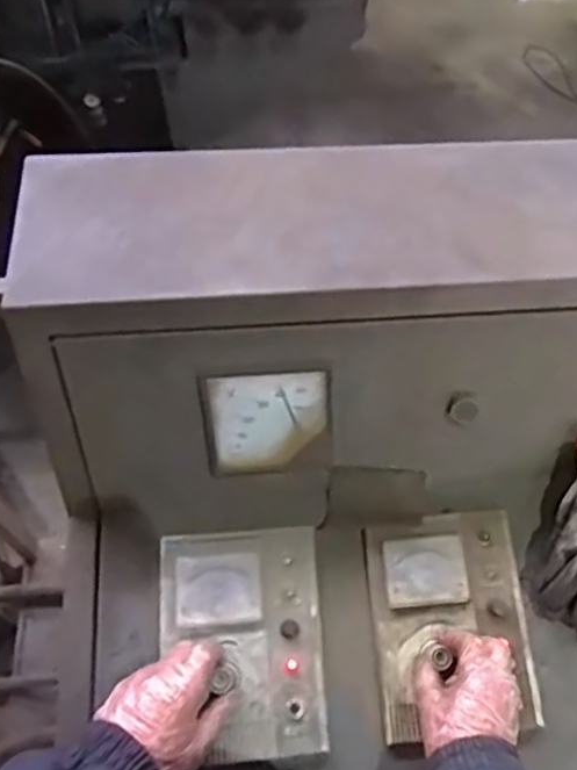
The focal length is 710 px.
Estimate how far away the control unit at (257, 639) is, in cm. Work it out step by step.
Opposite edges: (242, 531), (242, 764)
Actual span ≈ 21.2 cm
Apparent span = 764 − 531 = 233 px
Depth = focal length × actual span ÷ apparent span = 710 × 21.2 ÷ 233 = 64.6 cm
